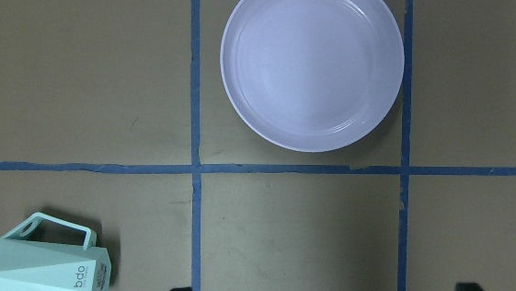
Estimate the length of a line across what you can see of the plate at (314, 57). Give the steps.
Real size ≈ 20.2 cm
Edges: (220, 59), (403, 59)
Size in pixels = 403 − 220 = 183 px
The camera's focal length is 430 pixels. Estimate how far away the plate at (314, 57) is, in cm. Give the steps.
Distance from the camera = focal length × real size ÷ size in pixels = 430 × 20.2 ÷ 183 = 47.5 cm
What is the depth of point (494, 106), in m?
0.500
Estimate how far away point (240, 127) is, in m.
0.495
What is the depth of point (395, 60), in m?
0.474
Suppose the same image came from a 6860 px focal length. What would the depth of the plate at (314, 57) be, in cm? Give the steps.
Distance from the camera = focal length × real size ÷ size in pixels = 6860 × 20.2 ÷ 183 = 757.2 cm
